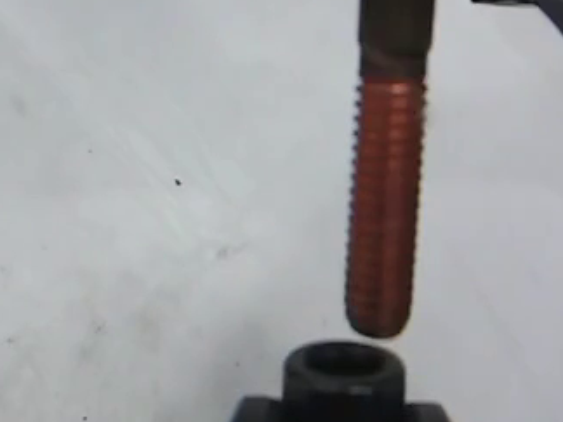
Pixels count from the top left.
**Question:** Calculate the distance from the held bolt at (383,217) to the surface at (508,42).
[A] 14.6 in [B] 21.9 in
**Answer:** B

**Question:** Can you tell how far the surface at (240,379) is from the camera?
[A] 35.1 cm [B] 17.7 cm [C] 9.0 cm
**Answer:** A

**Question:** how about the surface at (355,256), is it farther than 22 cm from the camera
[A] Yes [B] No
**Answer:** B

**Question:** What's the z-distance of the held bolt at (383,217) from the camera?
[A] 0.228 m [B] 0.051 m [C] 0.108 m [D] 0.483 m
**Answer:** C

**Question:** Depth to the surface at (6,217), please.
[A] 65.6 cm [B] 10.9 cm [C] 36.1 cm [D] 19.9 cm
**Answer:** C

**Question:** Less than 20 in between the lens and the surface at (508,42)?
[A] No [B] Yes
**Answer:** A

